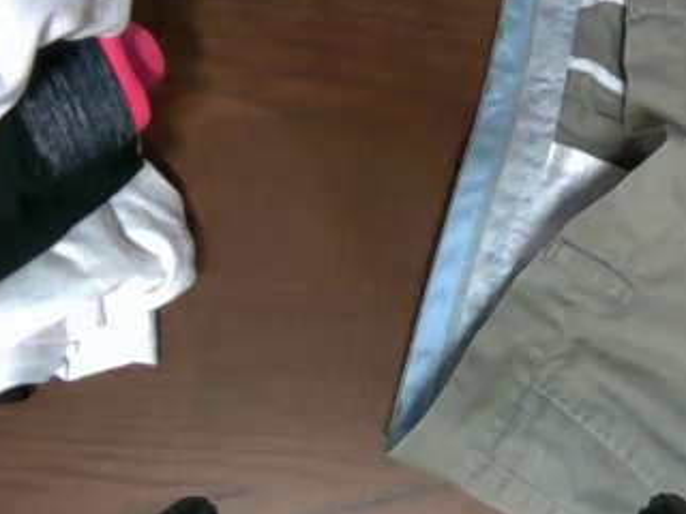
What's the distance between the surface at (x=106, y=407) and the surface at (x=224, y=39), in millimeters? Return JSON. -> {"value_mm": 190}
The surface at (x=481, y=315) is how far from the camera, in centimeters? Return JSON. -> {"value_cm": 34.5}
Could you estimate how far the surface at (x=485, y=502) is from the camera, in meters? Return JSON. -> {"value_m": 0.330}
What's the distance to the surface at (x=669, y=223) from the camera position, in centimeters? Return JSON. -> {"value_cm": 34.2}
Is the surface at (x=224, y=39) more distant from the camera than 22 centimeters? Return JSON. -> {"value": true}
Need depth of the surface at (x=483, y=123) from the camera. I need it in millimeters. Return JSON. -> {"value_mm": 359}
